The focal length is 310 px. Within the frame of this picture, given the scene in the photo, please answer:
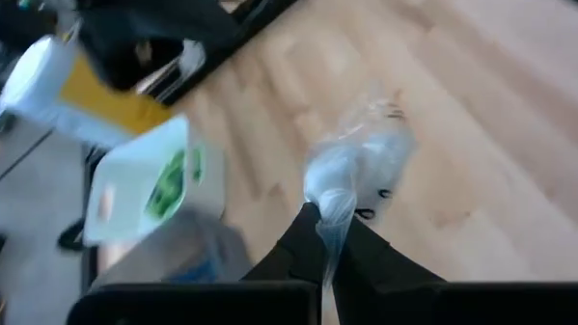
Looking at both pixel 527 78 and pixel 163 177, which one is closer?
pixel 527 78

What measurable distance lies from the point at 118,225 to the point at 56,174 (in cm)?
277.4

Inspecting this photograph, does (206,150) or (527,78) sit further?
(206,150)

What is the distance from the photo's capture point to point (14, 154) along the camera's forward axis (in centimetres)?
318.8

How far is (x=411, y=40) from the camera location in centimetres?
37.8

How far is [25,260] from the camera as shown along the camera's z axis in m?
2.390

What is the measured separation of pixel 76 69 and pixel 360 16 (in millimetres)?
387

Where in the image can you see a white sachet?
[362,165]

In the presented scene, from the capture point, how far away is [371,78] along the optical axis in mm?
389

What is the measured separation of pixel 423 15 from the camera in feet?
1.253

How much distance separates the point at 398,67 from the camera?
374 mm

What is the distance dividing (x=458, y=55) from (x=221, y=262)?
1.111 feet

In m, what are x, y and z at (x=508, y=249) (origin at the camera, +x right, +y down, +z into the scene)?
(0.185, 0.074, 0.258)

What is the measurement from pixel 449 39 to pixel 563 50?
10.6cm

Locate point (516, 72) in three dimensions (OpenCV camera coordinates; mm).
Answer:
(227, -89, 304)

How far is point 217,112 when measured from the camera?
20.38 inches

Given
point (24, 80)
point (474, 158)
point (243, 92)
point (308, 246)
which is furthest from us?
point (243, 92)

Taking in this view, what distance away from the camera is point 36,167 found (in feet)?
9.552
